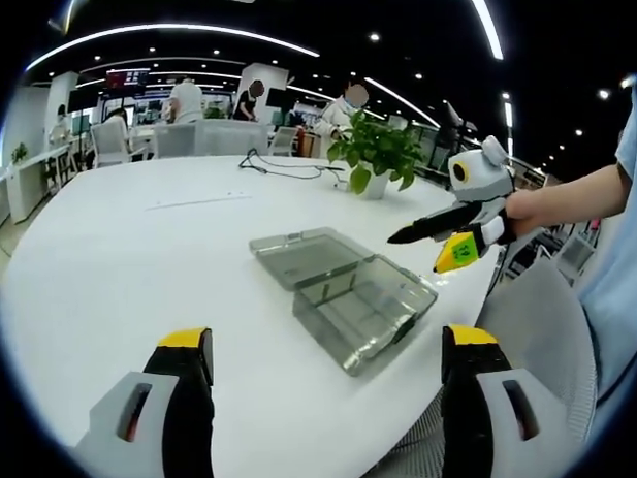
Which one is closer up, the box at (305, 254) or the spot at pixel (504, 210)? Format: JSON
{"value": "spot at pixel (504, 210)"}

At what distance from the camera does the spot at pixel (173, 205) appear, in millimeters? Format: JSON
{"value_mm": 422}

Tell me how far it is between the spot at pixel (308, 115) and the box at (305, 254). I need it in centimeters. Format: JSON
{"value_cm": 559.7}

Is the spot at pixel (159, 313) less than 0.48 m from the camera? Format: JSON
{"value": true}

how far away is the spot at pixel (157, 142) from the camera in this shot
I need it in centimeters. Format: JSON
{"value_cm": 129.1}

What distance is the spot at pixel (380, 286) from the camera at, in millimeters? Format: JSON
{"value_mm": 328}

